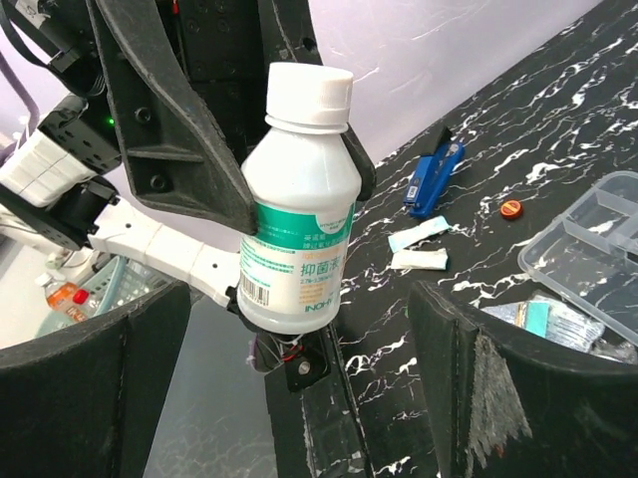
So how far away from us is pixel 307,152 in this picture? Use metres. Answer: 0.130 m from the camera.
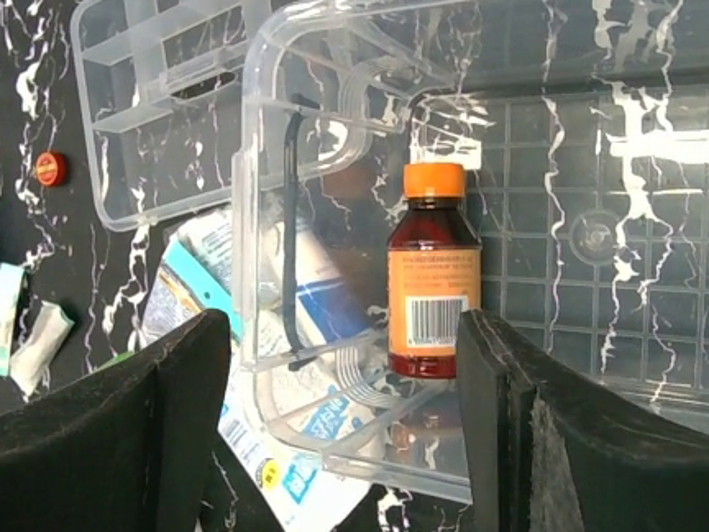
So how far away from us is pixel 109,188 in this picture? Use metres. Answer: 0.457 m from the camera.
